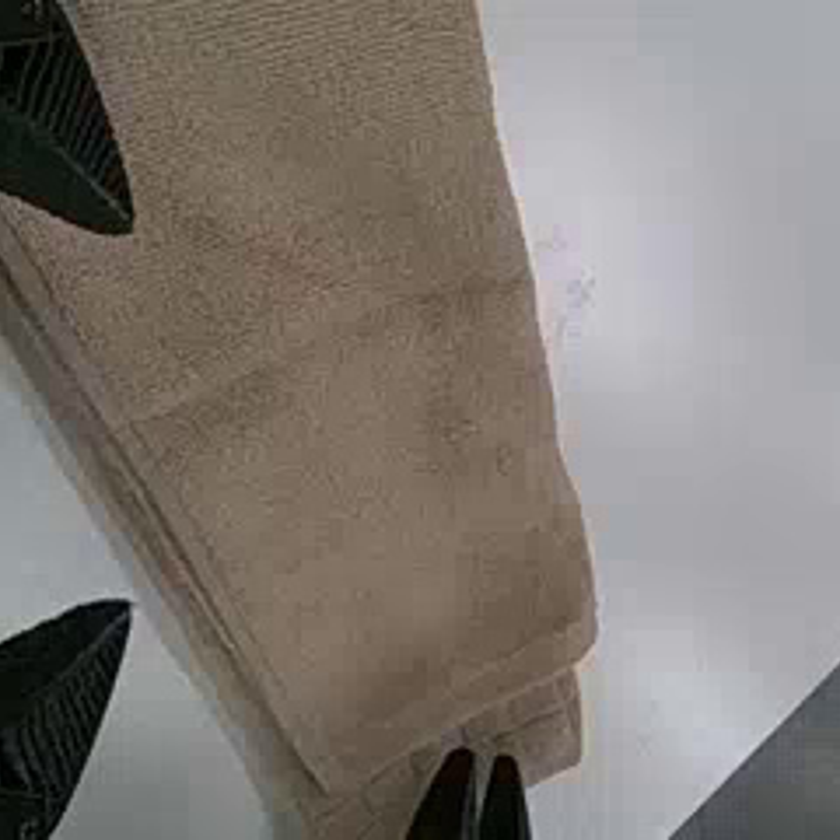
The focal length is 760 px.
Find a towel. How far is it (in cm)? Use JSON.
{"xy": [351, 404], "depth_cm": 28.5}
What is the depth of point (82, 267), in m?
0.221
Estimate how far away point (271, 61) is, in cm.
22.7
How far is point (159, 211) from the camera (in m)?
0.227
